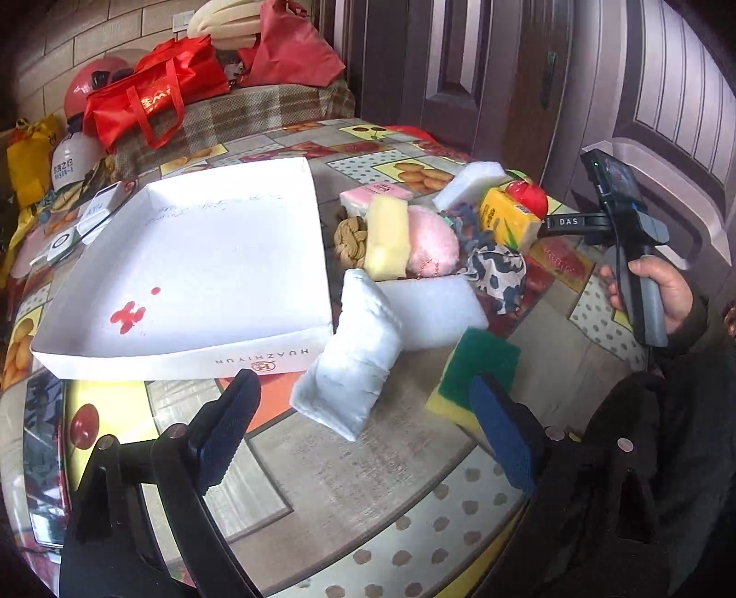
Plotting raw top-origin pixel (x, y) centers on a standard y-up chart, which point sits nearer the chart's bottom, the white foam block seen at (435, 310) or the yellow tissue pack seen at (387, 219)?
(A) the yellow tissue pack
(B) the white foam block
(A)
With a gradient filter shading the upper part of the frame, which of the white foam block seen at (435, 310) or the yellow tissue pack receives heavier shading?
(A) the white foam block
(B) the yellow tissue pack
(B)
